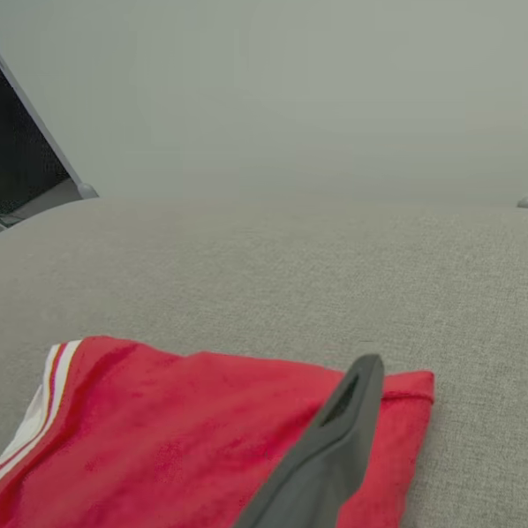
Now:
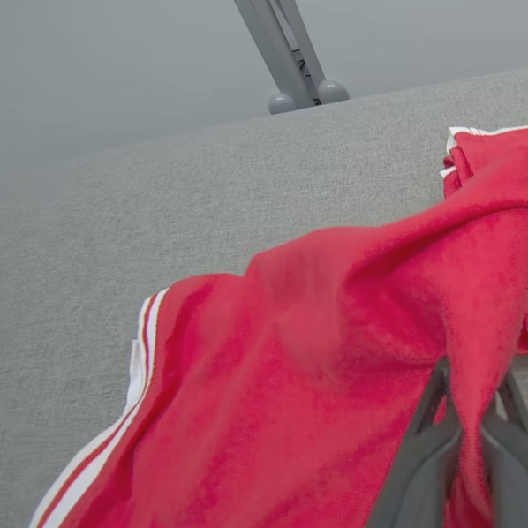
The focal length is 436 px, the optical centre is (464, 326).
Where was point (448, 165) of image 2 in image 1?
out of view
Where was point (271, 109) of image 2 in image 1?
[522, 206]
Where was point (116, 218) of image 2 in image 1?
[462, 258]
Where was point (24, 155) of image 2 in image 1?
[303, 187]
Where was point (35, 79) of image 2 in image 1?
[346, 134]
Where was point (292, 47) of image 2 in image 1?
out of view
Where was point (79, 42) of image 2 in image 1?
[394, 117]
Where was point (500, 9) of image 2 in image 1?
out of view
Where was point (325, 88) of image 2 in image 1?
out of view
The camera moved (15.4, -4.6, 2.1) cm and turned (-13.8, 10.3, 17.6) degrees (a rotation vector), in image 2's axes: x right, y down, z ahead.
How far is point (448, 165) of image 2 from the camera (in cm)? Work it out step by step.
In image 1: out of view, so can't triangulate
Depth by eye: about 25.3 cm
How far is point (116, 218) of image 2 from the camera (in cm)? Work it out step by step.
In image 1: (462, 258)
Lens distortion: too large to triangulate
Depth by eye: about 30.0 cm
